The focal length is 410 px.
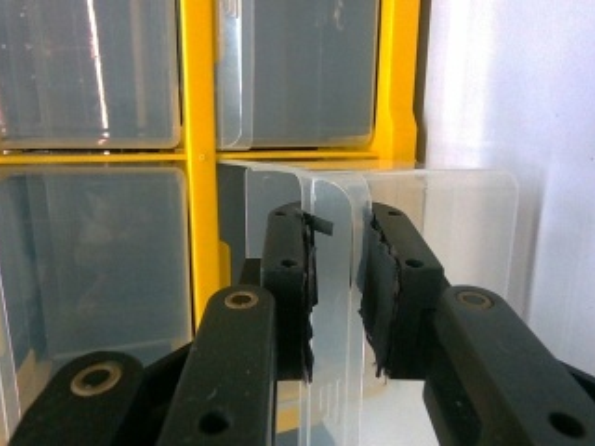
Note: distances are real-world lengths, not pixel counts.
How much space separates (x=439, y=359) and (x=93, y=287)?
150 mm

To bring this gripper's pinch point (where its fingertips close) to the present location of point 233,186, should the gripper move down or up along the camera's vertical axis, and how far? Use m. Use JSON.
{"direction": "up", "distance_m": 0.024}

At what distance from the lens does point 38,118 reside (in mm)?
152

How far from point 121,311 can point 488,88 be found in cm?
18.5

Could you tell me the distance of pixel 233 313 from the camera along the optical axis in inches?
2.63

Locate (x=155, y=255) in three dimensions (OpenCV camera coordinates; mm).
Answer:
(-63, 14, 178)

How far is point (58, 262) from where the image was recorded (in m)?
0.163

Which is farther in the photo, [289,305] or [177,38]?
[177,38]

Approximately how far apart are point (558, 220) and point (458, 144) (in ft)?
0.192

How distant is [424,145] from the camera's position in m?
0.209

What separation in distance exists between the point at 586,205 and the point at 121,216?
0.575ft

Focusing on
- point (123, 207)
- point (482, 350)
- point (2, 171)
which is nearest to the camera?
point (482, 350)

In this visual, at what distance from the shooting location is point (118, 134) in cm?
16.3

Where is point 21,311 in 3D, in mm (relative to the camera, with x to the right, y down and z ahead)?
(-108, 35, 156)

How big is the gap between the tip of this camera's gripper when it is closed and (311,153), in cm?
9.1

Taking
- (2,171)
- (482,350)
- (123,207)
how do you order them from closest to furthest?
(482,350)
(2,171)
(123,207)

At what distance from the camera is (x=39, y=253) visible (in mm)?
159

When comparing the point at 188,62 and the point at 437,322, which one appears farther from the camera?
the point at 188,62

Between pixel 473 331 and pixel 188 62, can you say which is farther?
pixel 188 62

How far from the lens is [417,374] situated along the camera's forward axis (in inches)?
3.01

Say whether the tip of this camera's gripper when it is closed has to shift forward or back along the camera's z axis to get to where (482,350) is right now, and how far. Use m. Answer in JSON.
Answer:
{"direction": "back", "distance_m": 0.055}

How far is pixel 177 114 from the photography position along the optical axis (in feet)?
0.559

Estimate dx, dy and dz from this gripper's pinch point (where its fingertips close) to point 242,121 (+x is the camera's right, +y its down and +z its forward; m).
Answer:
(-0.032, -0.050, 0.057)

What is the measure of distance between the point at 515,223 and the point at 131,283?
0.533ft

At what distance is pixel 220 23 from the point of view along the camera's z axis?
16.3 cm

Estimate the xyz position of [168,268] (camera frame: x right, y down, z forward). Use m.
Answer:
(-0.058, 0.020, 0.181)

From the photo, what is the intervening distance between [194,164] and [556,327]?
0.156 meters
